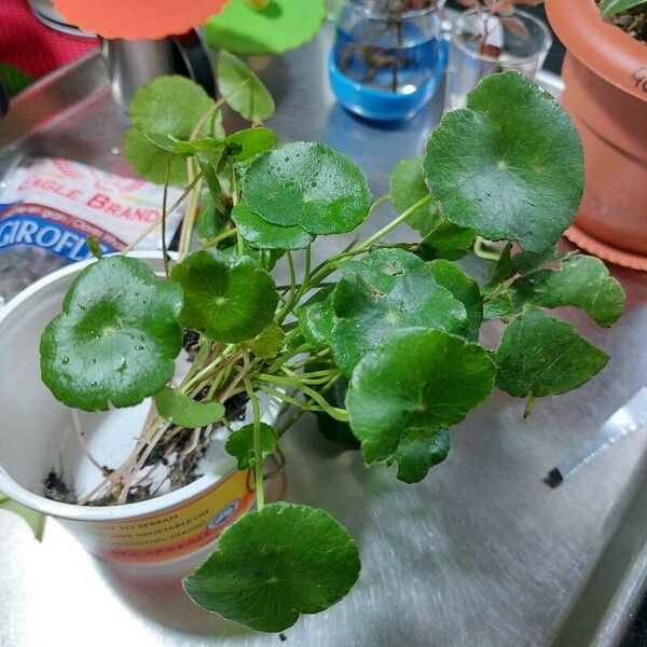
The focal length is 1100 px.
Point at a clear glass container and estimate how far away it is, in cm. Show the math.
Location: (492, 51)
Edge pixels: (446, 74), (545, 25)
Span in the image = √((545 − 446)² + (74 − 25)²) = 110 px
Physical span ≈ 6.9 cm
Distance from the camera = focal length × physical span ÷ span in the image = 1100 × 6.9 ÷ 110 = 69.0 cm
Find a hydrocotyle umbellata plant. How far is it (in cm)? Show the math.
Location: (330, 310)
Edge pixels: (84, 499), (580, 163)
Span in the image = √((580 − 84)² + (499 − 163)²) = 599 px
Physical span ≈ 22.0 cm
Distance from the camera = focal length × physical span ÷ span in the image = 1100 × 22.0 ÷ 599 = 40.4 cm
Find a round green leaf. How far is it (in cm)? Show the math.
Location: (507, 163)
Edge pixels: (479, 83), (541, 249)
Span in the image = √((541 − 479)² + (249 − 83)²) = 177 px
Physical span ≈ 6.6 cm
Distance from the camera = focal length × physical span ÷ span in the image = 1100 × 6.6 ÷ 177 = 41.0 cm
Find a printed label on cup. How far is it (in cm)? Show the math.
Location: (174, 524)
Edge pixels: (94, 552), (253, 496)
Span in the image = √((253 − 94)² + (552 − 496)²) = 169 px
Physical span ≈ 7.2 cm
Distance from the camera = focal length × physical span ÷ span in the image = 1100 × 7.2 ÷ 169 = 46.9 cm
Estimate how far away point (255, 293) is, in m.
0.38
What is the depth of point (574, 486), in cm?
56.0
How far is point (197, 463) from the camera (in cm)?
48.9
